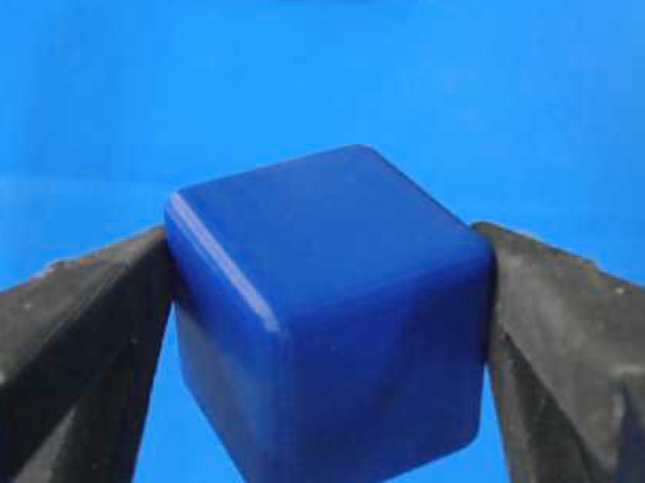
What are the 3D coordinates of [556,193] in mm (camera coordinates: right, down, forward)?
(124, -25, 541)

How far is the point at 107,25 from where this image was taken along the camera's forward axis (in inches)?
23.96

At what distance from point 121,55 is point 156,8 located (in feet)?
0.149

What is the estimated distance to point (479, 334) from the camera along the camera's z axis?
0.460ft

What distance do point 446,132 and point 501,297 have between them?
44.3cm

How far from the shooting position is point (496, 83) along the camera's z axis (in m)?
0.590

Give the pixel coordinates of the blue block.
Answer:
(330, 336)

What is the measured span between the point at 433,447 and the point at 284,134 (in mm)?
422

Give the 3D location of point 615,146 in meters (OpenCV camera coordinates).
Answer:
(0.162, -0.053, 0.563)

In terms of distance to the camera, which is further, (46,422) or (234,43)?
(234,43)

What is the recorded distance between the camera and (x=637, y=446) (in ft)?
0.289

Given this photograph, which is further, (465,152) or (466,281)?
(465,152)

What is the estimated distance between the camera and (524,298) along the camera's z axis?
121 millimetres

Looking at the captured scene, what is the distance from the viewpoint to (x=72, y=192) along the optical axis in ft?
1.739

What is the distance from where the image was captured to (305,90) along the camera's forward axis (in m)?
0.582

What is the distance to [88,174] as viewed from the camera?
537 mm

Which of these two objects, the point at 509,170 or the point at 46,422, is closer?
the point at 46,422

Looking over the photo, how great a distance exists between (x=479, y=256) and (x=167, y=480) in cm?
33.0
